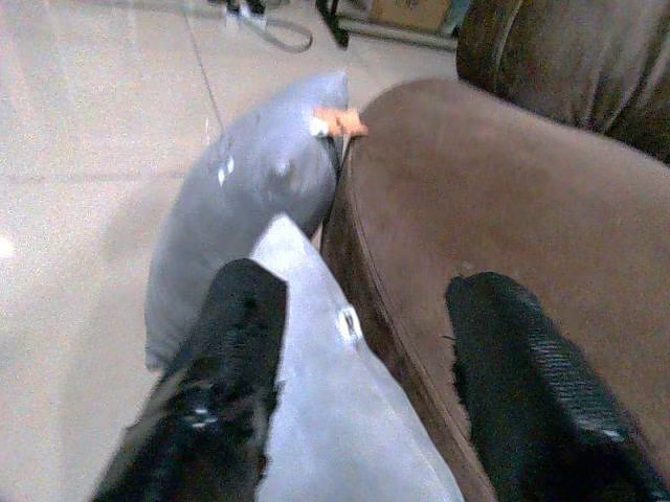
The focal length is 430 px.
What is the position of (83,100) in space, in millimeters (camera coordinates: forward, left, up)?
(932, 558, 321)

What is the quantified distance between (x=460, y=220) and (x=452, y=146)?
0.102 m

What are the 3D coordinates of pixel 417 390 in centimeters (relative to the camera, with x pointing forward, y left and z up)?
(26.2, -5.1, -9.0)

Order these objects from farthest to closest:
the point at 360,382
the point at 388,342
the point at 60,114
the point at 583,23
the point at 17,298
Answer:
the point at 60,114 > the point at 17,298 > the point at 583,23 > the point at 388,342 > the point at 360,382

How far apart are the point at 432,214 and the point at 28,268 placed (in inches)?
24.50

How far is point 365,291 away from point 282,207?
110 millimetres

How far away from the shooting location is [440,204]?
0.332m

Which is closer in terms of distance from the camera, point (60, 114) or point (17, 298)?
point (17, 298)

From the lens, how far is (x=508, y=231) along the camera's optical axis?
0.316m

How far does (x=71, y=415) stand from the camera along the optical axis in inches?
20.21

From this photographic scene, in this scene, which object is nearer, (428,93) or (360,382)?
(360,382)

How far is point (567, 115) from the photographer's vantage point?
1.748 ft

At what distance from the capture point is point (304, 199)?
0.372 m

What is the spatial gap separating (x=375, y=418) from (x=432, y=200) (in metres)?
0.178

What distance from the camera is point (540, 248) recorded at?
30.7 cm

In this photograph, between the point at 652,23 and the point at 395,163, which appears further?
the point at 652,23

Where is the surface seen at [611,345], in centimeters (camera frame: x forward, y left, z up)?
(25.7, -16.9, -6.1)

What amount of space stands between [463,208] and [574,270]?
0.089m

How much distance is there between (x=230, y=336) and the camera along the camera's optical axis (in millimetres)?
73

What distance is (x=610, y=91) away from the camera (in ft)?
1.701

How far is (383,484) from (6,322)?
595 millimetres

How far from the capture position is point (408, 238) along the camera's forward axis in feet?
1.018

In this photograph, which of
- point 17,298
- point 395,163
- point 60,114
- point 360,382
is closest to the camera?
point 360,382
